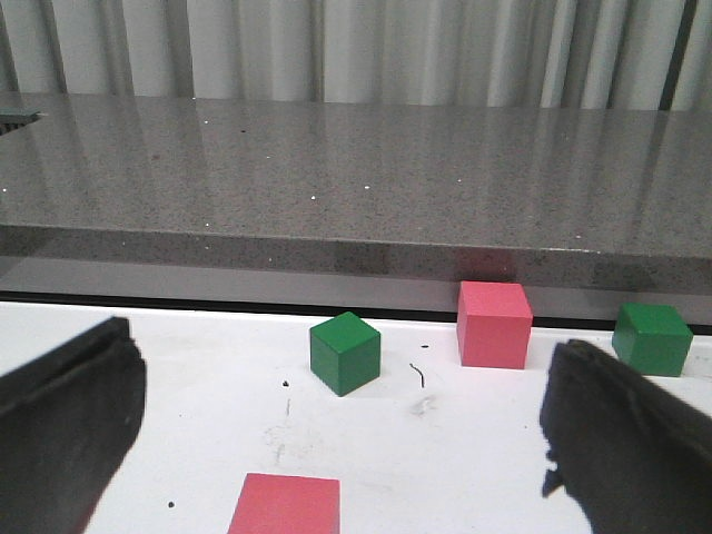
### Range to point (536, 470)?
I'd say 42.0 centimeters.

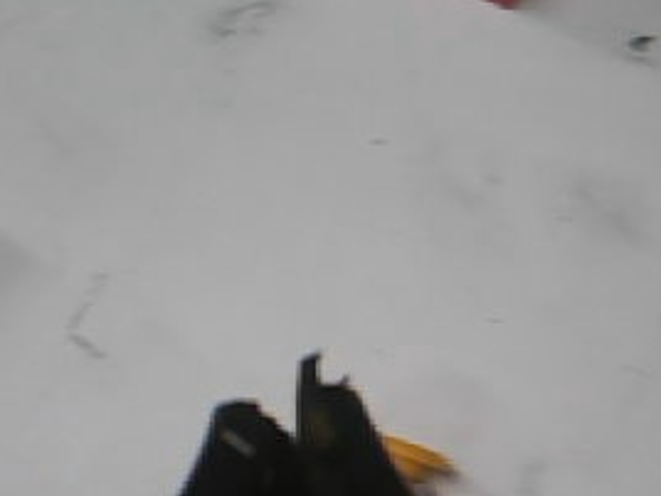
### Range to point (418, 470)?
I'd say 43.2 centimeters.

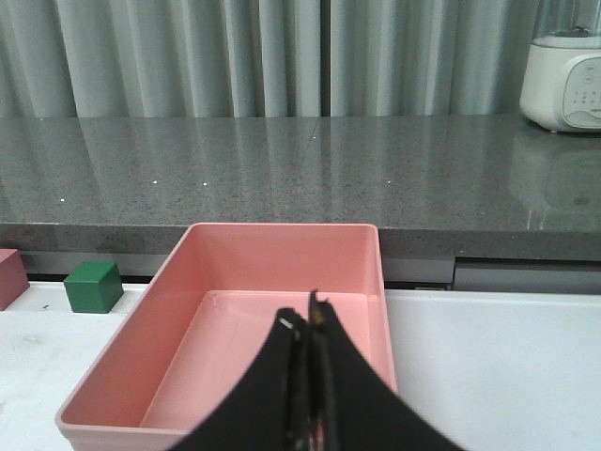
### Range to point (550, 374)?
I'd say 48.2 centimeters.

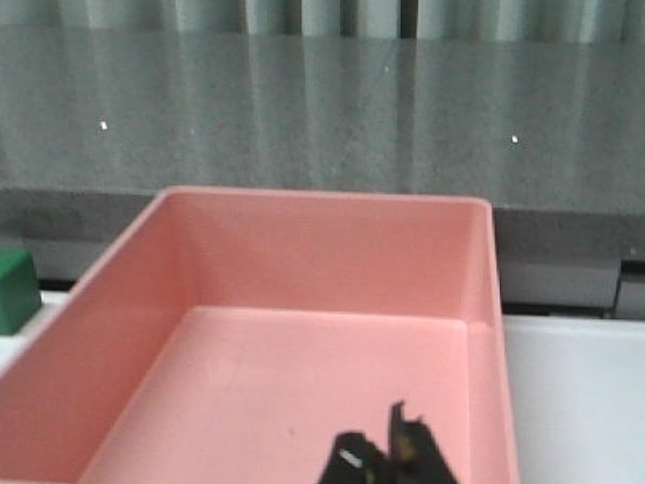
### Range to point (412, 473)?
I'd say 9.5 centimeters.

